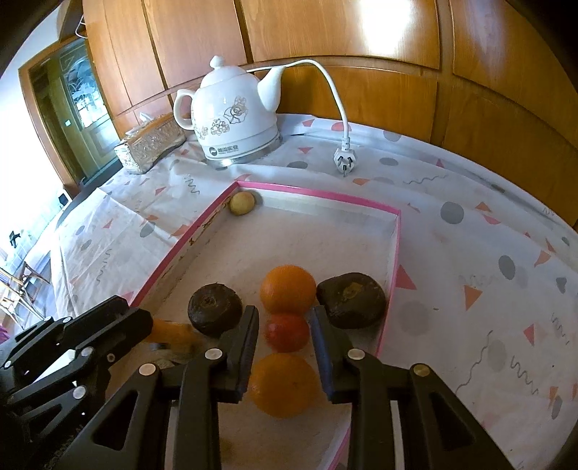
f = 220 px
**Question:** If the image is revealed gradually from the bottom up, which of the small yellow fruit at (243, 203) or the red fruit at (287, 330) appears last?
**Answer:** the small yellow fruit

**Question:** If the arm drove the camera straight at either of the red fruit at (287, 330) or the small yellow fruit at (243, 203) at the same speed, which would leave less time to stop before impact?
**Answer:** the red fruit

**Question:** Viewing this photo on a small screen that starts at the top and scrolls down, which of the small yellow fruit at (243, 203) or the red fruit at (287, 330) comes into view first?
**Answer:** the small yellow fruit

